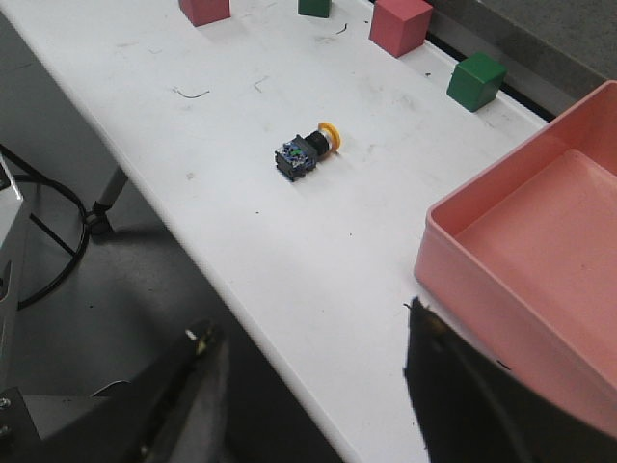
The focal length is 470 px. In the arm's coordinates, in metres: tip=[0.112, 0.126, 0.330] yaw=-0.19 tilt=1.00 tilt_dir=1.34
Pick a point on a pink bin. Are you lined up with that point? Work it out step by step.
Pink bin: at (517, 258)
Going straight down, the gripper lands: below the picture
Error right in the picture: about 0.234 m
Error up in the picture: about 0.222 m
Picture right, in the arm's axes = (cos(yaw), sin(yaw)) = (cos(-0.19), sin(-0.19)) = (0.982, -0.189)
Picture up, in the arm's axes = (-sin(yaw), cos(yaw)) = (0.189, 0.982)
Move = error right * picture right + error up * picture up = 0.234 * (0.982, -0.189) + 0.222 * (0.189, 0.982) = (0.272, 0.174) m
Goal = tip + move = (0.112, 0.126) + (0.272, 0.174) = (0.384, 0.300) m
Distance to move = sqrt(0.272^2 + 0.174^2) = 0.323 m
Lined up (within 0.02 m)? 0.323 >= 0.02, so no
